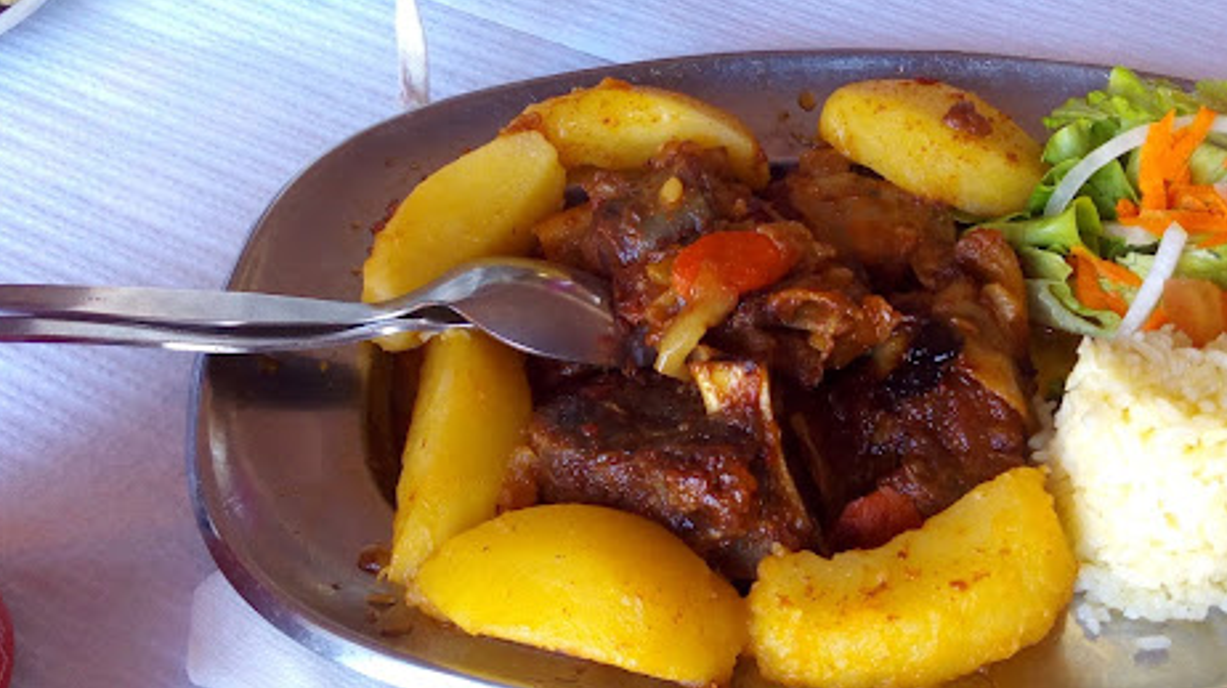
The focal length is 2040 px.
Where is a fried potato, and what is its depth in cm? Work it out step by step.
Location: (590, 591)
Edge pixels: (431, 556), (744, 628)
Apparent size = √((744 − 431)² + (628 − 556)²) = 321 px
True size ≈ 7.1 cm
Depth = focal length × true size ÷ apparent size = 2040 × 7.1 ÷ 321 = 45.1 cm
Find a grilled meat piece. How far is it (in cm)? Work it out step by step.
Location: (673, 460)
Edge pixels: (535, 418), (806, 506)
Apparent size = √((806 − 535)² + (506 − 418)²) = 285 px
True size ≈ 6.7 cm
Depth = focal length × true size ÷ apparent size = 2040 × 6.7 ÷ 285 = 48.0 cm
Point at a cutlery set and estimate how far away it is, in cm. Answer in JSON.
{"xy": [266, 317], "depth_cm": 49.5}
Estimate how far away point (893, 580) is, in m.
0.458
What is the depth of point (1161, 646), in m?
0.465
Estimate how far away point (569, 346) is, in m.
0.514
